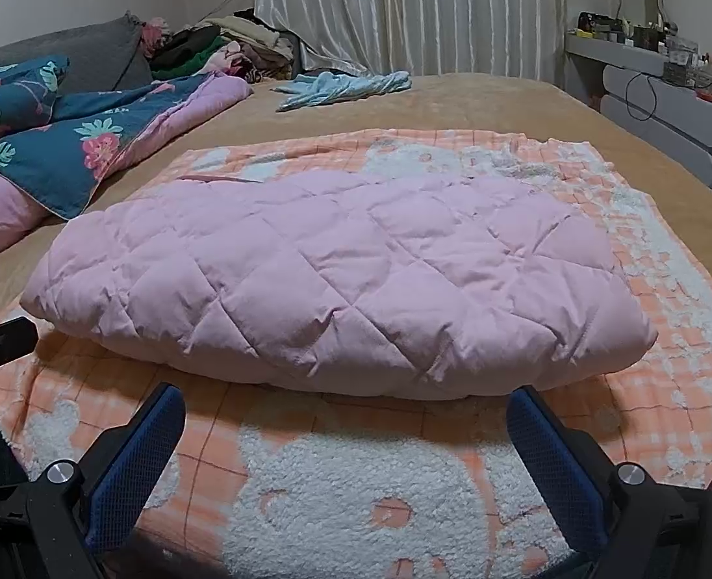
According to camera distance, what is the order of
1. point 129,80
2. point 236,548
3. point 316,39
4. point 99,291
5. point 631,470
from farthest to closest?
1. point 316,39
2. point 129,80
3. point 99,291
4. point 236,548
5. point 631,470

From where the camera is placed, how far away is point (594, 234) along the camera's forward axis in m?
0.283

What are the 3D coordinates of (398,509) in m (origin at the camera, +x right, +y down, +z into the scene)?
(0.029, 0.147, 0.237)

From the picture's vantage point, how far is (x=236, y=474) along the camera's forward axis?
265mm

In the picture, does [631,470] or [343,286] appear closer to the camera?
[631,470]

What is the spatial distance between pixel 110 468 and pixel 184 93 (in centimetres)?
153.4

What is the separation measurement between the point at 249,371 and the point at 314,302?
70 mm

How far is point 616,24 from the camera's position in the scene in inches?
74.58

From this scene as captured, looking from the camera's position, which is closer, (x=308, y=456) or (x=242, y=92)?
(x=308, y=456)

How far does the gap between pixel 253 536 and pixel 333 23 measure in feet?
9.751

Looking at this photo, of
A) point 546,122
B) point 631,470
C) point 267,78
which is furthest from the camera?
point 267,78

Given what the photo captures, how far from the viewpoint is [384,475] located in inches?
9.98

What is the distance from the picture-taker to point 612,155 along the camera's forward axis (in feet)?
2.271

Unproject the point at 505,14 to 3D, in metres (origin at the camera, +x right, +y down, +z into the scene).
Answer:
(1.071, -1.919, 2.166)

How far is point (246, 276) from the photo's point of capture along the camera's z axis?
0.923 ft

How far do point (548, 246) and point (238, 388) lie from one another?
0.916ft

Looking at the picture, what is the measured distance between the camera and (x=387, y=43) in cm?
243.6

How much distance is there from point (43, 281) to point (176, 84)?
130.3 centimetres

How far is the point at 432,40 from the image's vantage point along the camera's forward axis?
2388mm

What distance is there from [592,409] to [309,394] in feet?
0.745

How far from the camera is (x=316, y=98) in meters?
1.208

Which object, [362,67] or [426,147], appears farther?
[362,67]

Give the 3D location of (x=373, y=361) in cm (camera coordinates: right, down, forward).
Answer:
(1.1, 4.5, 24.8)
